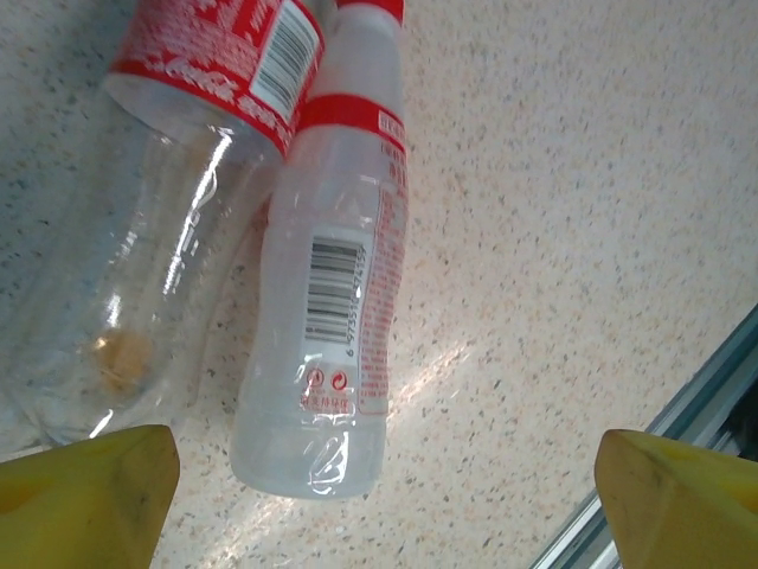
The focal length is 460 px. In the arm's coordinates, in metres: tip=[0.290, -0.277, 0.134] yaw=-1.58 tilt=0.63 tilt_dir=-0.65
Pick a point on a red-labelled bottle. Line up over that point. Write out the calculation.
Red-labelled bottle: pixel (179, 202)
Where the gripper would land: (309, 391)
Offset right in the picture ≈ -0.042 m
Offset up in the picture ≈ 0.070 m
Picture right, in the arm's axes = (cos(yaw), sin(yaw)) = (cos(-1.58), sin(-1.58)) = (-0.009, -1.000)
Picture up, in the arm's axes = (-sin(yaw), cos(yaw)) = (1.000, -0.009)
Move = offset right × picture right + offset up × picture up = -0.042 × (-0.009, -1.000) + 0.070 × (1.000, -0.009) = (0.070, 0.041) m
Target = tip + move = (0.290, -0.277) + (0.070, 0.041) = (0.360, -0.236) m
Length of the move = √(0.070² + 0.041²) = 0.081 m
Lined up before moving (within 0.02 m)? 0.081 ≥ 0.02, so no
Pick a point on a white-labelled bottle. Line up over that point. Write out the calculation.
White-labelled bottle: pixel (326, 298)
Where the gripper would land: (309, 391)
Offset right in the picture ≈ 0.007 m
Offset up in the picture ≈ 0.031 m
Picture right, in the arm's axes = (cos(yaw), sin(yaw)) = (cos(-1.58), sin(-1.58)) = (-0.009, -1.000)
Picture up, in the arm's axes = (-sin(yaw), cos(yaw)) = (1.000, -0.009)
Move = offset right × picture right + offset up × picture up = 0.007 × (-0.009, -1.000) + 0.031 × (1.000, -0.009) = (0.031, -0.007) m
Target = tip + move = (0.290, -0.277) + (0.031, -0.007) = (0.321, -0.284) m
Length of the move = √(0.031² + (-0.007)²) = 0.032 m
Lined up before moving (within 0.02 m)? 0.032 ≥ 0.02, so no
